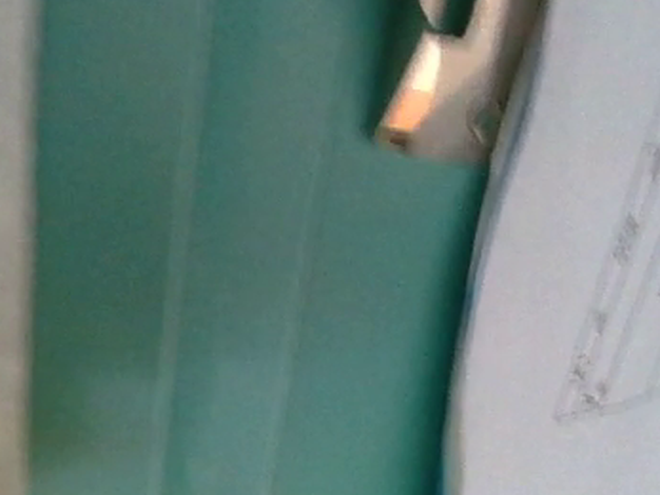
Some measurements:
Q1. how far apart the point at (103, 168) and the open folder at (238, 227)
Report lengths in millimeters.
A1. 21

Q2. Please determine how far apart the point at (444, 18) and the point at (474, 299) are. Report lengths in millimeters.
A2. 48

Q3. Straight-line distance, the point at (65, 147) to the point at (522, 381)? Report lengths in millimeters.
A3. 97

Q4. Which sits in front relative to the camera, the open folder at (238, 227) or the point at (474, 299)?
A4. open folder at (238, 227)

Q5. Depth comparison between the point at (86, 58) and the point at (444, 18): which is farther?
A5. point at (444, 18)

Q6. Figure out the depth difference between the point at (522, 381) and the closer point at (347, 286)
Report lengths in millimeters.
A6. 30

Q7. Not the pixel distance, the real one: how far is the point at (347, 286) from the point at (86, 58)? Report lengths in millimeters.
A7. 52

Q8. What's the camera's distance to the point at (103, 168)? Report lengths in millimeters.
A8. 86

